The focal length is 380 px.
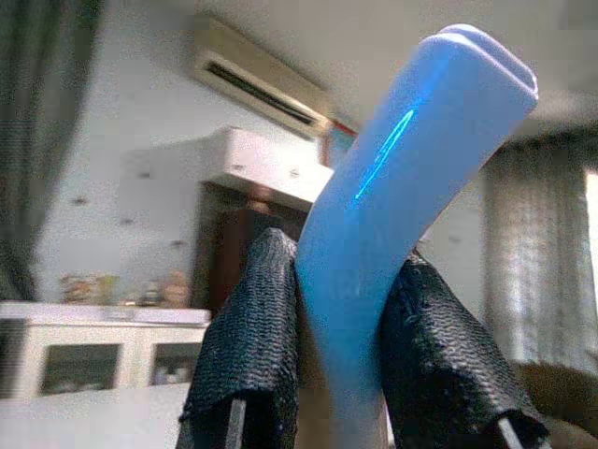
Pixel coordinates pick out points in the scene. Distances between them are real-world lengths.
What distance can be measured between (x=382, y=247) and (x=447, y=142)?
0.023 meters

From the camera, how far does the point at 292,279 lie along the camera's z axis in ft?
0.254

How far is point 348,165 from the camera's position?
8.4 cm

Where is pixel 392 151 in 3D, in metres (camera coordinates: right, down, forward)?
(0.018, -0.014, 0.072)

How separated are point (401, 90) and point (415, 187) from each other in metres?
0.019

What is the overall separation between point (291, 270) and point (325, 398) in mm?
28

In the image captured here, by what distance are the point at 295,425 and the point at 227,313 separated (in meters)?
0.022

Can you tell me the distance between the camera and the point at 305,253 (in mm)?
79

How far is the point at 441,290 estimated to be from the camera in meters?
0.073

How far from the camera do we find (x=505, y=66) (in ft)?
0.242

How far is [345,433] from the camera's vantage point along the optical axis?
3.21 inches

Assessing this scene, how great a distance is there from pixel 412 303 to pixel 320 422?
1.40 inches

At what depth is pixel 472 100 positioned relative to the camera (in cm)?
6.9

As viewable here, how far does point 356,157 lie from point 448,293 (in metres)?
0.033

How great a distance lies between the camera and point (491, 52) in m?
0.077

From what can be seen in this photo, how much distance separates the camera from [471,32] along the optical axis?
84 mm

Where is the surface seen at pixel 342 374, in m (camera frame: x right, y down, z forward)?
(0.009, 0.031, 0.077)

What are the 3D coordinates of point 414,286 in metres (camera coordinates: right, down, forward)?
(0.022, 0.012, 0.072)
